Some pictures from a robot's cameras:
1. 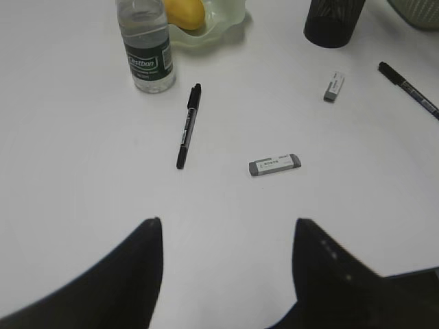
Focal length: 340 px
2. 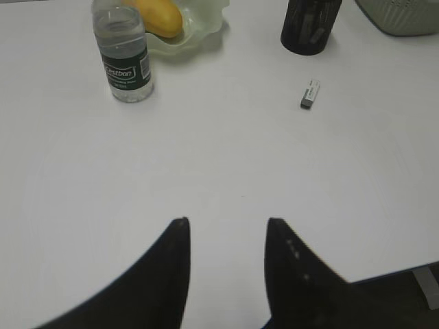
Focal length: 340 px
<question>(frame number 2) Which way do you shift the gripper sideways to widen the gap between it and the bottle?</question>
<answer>right</answer>
